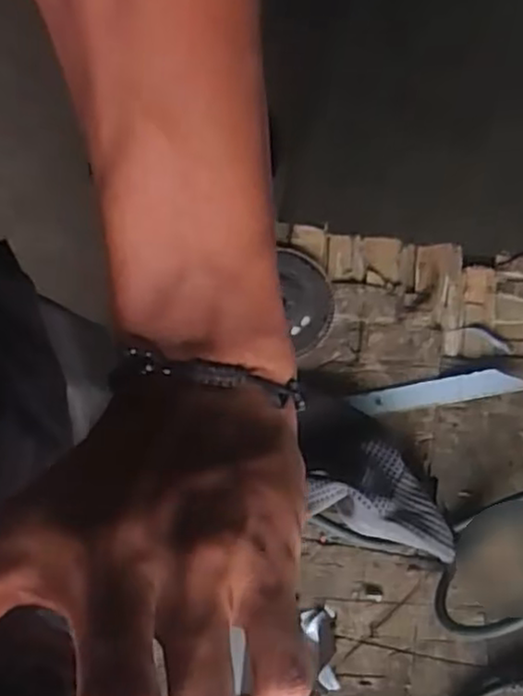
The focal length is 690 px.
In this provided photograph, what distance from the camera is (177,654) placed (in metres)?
0.163

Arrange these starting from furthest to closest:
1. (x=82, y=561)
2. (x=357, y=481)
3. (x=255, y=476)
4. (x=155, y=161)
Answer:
(x=357, y=481), (x=155, y=161), (x=255, y=476), (x=82, y=561)

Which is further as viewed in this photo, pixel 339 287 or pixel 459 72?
pixel 459 72

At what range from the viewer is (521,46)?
1.471 m

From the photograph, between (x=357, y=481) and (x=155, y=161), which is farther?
(x=357, y=481)

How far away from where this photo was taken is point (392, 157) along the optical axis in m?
1.609

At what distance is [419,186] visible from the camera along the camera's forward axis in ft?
5.343

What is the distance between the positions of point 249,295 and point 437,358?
36.1 centimetres

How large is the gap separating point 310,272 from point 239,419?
14.87 inches

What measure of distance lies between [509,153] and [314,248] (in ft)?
3.672

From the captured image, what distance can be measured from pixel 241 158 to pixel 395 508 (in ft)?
1.027

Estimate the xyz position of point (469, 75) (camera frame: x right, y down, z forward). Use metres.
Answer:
(0.426, -0.526, 1.518)

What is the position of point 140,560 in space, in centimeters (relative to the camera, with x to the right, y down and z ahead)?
(-3.1, 5.7, 17.4)

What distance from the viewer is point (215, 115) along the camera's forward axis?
226 mm

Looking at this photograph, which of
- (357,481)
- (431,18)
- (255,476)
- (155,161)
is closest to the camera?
(255,476)

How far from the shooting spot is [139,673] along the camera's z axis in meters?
0.148

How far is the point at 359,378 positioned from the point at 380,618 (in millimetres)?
191

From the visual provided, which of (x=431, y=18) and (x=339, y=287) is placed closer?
(x=339, y=287)

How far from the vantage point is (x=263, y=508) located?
0.198 m

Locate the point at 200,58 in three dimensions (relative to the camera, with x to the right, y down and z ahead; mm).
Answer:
(-17, -80, 223)

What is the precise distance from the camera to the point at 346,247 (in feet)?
1.975

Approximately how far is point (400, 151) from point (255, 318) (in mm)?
1462

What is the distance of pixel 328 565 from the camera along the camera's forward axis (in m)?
0.507
